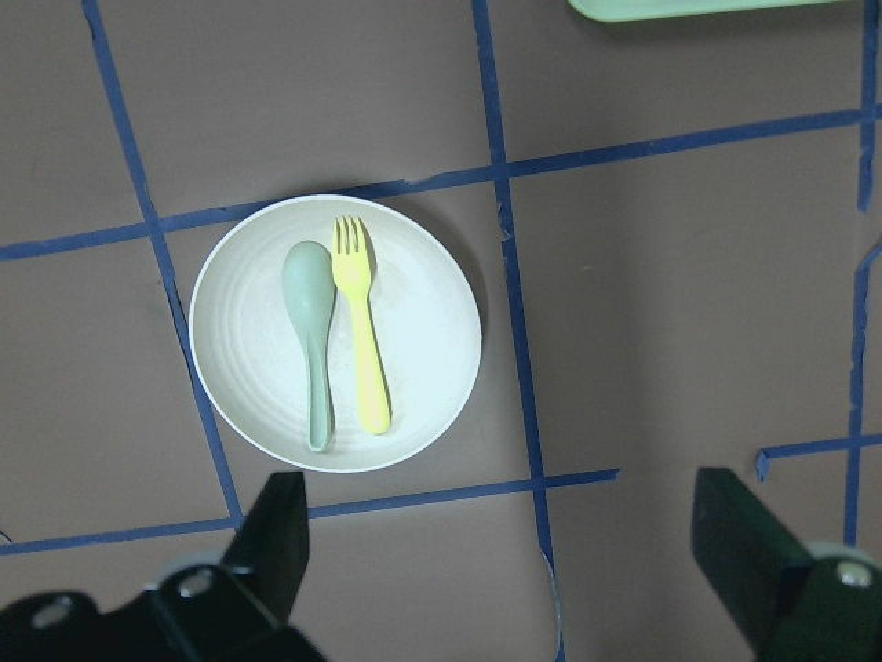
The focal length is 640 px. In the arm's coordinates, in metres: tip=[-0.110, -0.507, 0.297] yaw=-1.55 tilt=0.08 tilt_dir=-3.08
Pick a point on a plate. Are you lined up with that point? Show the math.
Plate: pixel (427, 324)
Where the gripper would land: (477, 263)
Gap right in the image ≈ -0.036 m
Gap up in the image ≈ -0.043 m
Image right, in the arm's axes = (cos(yaw), sin(yaw)) = (cos(-1.55), sin(-1.55)) = (0.021, -1.000)
Image up, in the arm's axes = (-sin(yaw), cos(yaw)) = (1.000, 0.021)
Move = gap right · image right + gap up · image up = -0.036 · (0.021, -1.000) + (-0.043) · (1.000, 0.021) = (-0.044, 0.035) m
Target = tip + move = (-0.110, -0.507) + (-0.044, 0.035) = (-0.154, -0.472) m
Length of the move = √((-0.044)² + 0.035²) = 0.056 m
Lined up (within 0.02 m)? 0.056 ≥ 0.02, so no
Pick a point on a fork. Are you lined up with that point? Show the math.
Fork: pixel (350, 265)
Where the gripper would land: (477, 263)
Gap right in the image ≈ -0.085 m
Gap up in the image ≈ 0.004 m
Image right, in the arm's axes = (cos(yaw), sin(yaw)) = (cos(-1.55), sin(-1.55)) = (0.021, -1.000)
Image up, in the arm's axes = (-sin(yaw), cos(yaw)) = (1.000, 0.021)
Move = gap right · image right + gap up · image up = -0.085 · (0.021, -1.000) + 0.004 · (1.000, 0.021) = (0.002, 0.085) m
Target = tip + move = (-0.110, -0.507) + (0.002, 0.085) = (-0.108, -0.422) m
Length of the move = √(0.002² + 0.085²) = 0.085 m
Lined up (within 0.02 m)? 0.085 ≥ 0.02, so no
